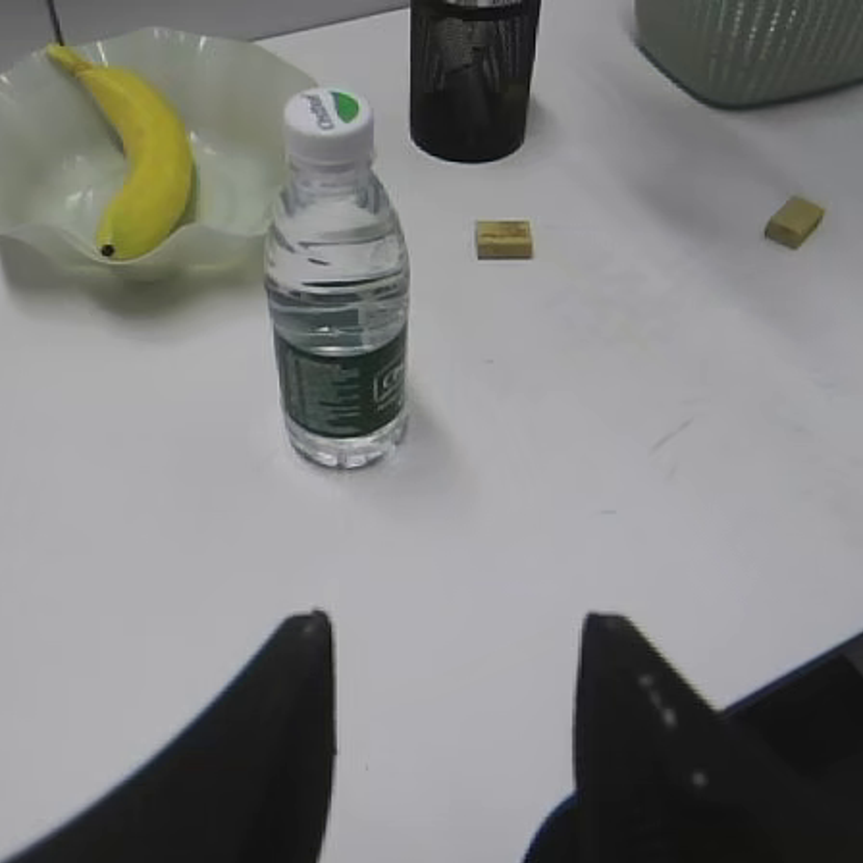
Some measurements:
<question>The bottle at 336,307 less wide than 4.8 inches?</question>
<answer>Yes</answer>
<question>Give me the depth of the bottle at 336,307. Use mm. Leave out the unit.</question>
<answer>367</answer>
